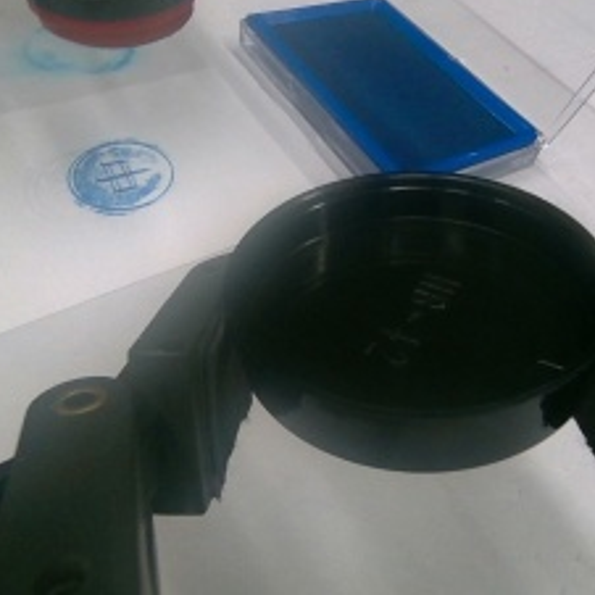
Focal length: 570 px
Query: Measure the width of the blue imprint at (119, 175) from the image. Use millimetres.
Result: 37 millimetres
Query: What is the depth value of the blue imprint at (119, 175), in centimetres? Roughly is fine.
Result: 22 centimetres
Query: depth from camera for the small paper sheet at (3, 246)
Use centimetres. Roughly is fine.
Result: 19 centimetres
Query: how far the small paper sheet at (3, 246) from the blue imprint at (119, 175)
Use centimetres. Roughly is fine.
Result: 5 centimetres
